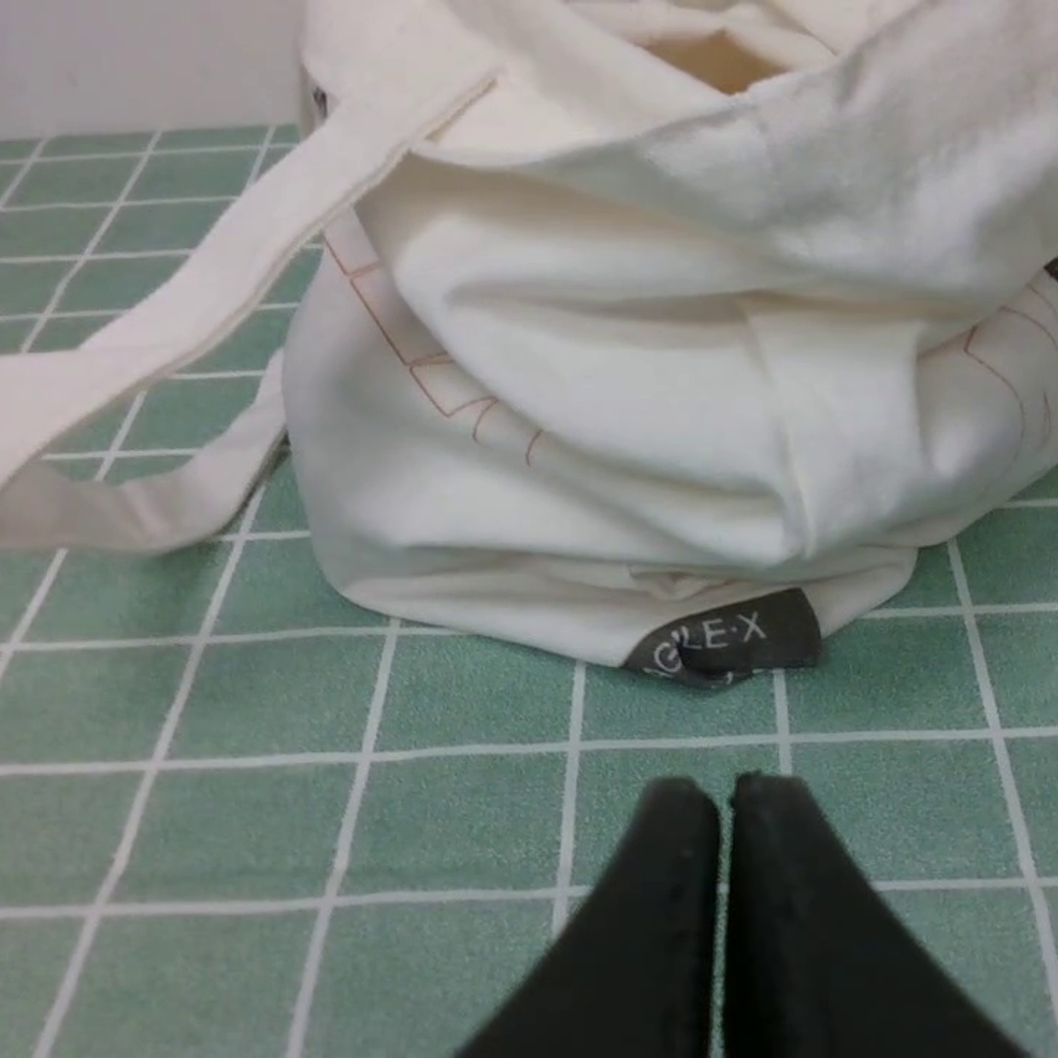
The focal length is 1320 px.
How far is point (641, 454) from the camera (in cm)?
24.8
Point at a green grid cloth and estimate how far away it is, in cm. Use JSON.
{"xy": [182, 813], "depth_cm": 28.5}
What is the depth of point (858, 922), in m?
0.08
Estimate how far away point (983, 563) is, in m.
0.33
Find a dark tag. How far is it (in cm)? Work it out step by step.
Position in the image: (751, 637)
Edges: (623, 667), (817, 624)
Apparent span = √((817 - 623)² + (667 - 624)²) = 199 px
Actual span ≈ 4.5 cm
Depth = focal length · actual span / apparent span = 1320 · 4.5 / 199 = 29.8 cm
